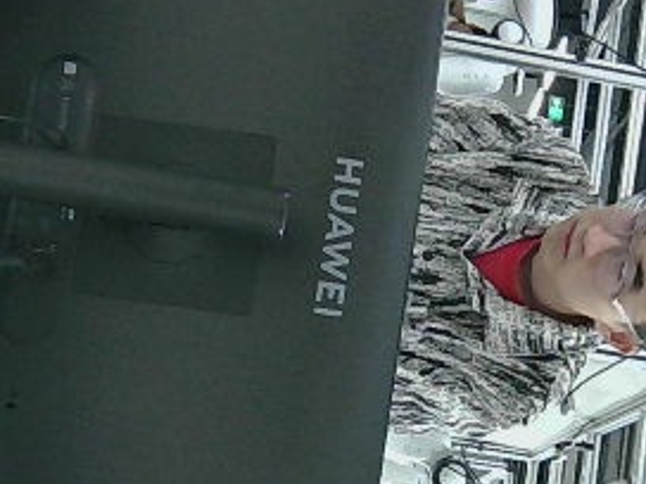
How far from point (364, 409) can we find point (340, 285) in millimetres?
83

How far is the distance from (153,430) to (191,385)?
38 mm

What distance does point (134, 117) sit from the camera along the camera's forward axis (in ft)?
2.527

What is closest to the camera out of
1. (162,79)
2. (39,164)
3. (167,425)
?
(39,164)

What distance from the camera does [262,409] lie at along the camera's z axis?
0.721 meters

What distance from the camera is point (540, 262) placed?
53.85 inches

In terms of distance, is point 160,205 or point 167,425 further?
point 167,425

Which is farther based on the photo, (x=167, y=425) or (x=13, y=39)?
(x=13, y=39)

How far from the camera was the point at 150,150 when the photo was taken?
0.763m

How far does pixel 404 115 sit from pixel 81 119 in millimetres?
215

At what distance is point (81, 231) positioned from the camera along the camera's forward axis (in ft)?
2.485

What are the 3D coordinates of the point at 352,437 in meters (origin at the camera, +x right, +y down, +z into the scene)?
(0.019, 0.128, 0.715)

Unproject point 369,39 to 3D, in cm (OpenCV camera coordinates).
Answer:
(3.2, -13.7, 76.5)

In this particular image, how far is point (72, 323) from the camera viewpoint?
0.746 metres

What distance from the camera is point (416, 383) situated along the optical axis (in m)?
1.501

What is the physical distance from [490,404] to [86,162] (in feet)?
3.088

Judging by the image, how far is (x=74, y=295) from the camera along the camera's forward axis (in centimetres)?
74.9

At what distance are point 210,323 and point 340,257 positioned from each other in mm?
96

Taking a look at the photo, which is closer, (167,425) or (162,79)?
(167,425)

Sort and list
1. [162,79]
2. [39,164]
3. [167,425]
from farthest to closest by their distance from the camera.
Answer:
[162,79], [167,425], [39,164]

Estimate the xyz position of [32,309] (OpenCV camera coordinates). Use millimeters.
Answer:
(-190, 46, 752)

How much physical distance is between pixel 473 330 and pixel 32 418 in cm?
83.3

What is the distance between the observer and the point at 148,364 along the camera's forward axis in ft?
2.408
